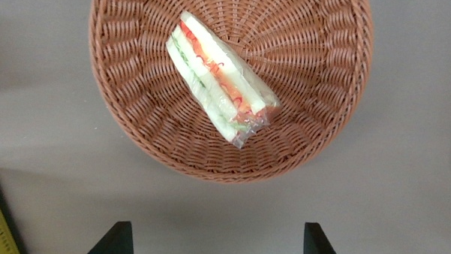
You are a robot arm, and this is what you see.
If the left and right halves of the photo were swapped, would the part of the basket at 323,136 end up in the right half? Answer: no
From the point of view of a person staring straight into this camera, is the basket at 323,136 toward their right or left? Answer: left
